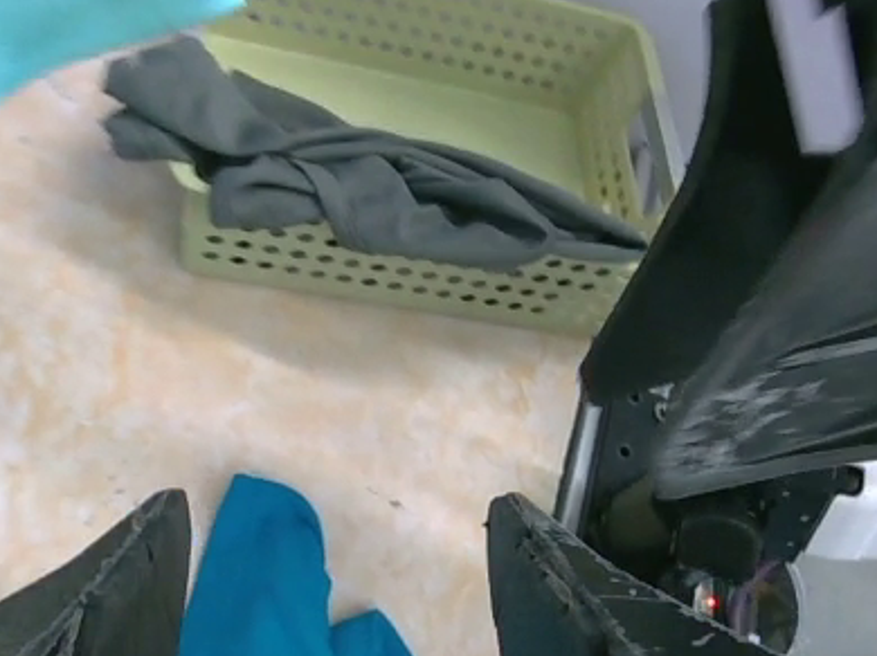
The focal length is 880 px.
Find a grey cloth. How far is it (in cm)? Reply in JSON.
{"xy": [347, 167], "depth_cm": 42.5}
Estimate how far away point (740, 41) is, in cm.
23.2
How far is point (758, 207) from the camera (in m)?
0.243
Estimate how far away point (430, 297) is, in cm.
51.0
